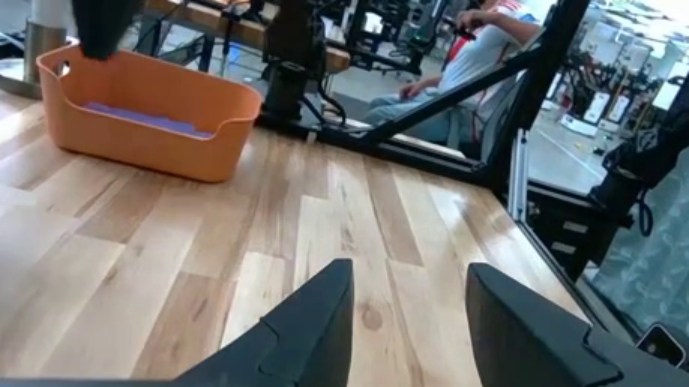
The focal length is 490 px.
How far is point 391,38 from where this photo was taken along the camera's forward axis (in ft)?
11.85

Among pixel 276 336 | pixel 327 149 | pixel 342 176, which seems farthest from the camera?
pixel 327 149

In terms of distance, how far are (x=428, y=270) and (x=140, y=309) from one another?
27.8 centimetres

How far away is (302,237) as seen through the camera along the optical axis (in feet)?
1.58

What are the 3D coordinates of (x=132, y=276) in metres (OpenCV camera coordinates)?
(-0.151, 0.060, 0.357)

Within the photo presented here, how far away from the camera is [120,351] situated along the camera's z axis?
294 millimetres

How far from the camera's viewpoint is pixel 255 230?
46.7cm

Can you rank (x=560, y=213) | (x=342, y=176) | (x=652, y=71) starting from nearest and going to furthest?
(x=342, y=176), (x=560, y=213), (x=652, y=71)

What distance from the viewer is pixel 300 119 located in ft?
2.50

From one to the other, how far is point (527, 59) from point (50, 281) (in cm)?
66.1

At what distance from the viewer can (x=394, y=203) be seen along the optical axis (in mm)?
632

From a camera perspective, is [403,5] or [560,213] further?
[403,5]

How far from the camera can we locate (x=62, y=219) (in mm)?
394

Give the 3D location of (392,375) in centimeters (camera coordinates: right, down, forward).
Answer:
(3.4, 12.9, 34.1)

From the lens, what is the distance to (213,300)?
35.8 cm

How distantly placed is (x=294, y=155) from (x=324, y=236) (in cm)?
21.9

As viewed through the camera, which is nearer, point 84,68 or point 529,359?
point 529,359

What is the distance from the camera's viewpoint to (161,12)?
1.72 m

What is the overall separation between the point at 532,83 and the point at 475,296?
708 millimetres

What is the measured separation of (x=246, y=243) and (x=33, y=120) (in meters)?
0.29

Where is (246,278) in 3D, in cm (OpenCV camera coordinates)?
(-7.7, 6.8, 39.4)

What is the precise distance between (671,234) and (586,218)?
1994mm

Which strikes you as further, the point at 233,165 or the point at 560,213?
the point at 560,213
